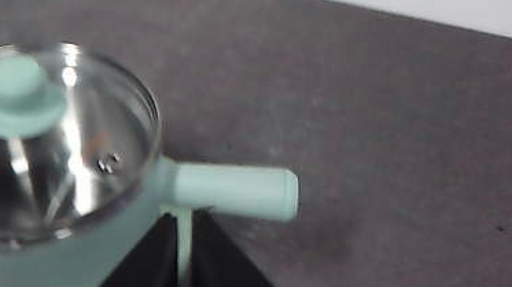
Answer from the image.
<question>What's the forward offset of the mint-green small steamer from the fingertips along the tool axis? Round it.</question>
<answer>Around 9 inches forward.</answer>
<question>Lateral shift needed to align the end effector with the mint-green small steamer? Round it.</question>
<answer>Looks like 4 inches left.</answer>
